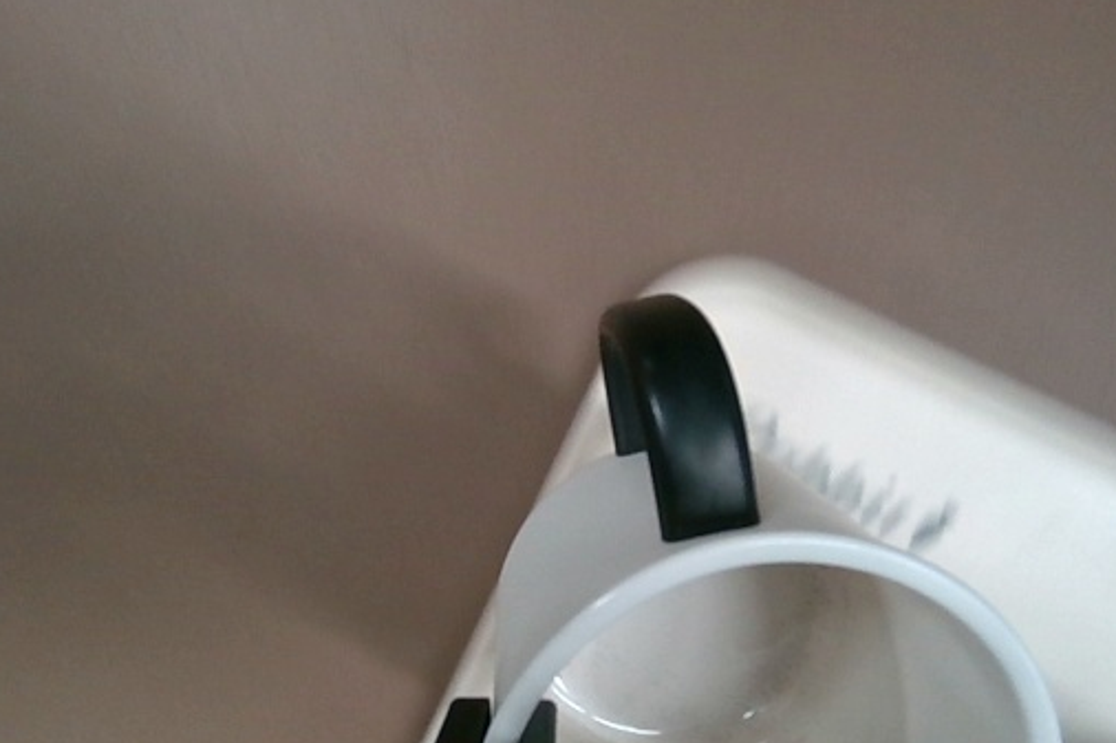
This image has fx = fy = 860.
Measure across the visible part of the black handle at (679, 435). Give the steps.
Physical size ~ 4.0 cm
Endpoints: (652, 299), (699, 534)
Apparent size = sqrt((699 - 652)**2 + (534 - 299)**2) = 240 px
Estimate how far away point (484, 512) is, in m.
0.265
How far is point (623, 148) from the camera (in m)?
0.248
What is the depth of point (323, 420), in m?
0.264
